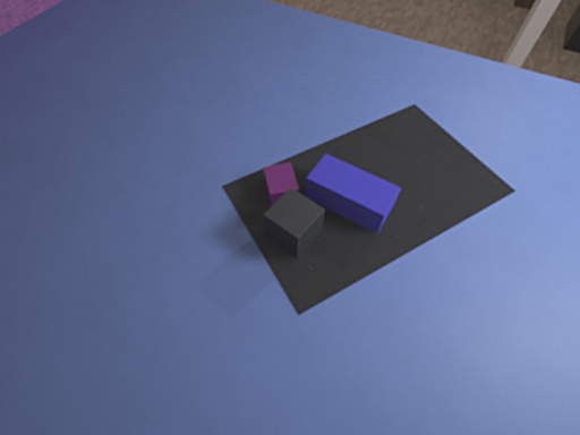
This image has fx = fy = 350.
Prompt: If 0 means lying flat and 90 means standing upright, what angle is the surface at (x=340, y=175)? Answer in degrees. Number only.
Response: 0

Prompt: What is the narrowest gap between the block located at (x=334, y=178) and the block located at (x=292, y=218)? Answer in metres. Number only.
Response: 0.030

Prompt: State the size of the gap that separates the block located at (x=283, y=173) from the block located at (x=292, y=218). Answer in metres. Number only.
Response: 0.012

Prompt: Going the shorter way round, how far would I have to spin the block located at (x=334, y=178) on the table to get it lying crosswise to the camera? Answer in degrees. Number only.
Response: 33

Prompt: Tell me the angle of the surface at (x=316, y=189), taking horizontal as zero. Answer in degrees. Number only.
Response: 89

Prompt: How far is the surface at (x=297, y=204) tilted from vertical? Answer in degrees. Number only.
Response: 90

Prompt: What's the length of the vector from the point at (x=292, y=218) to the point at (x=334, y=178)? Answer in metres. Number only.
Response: 0.086

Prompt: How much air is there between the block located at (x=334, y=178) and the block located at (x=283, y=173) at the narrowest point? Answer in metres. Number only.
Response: 0.011

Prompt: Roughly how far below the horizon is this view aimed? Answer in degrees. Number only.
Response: 57

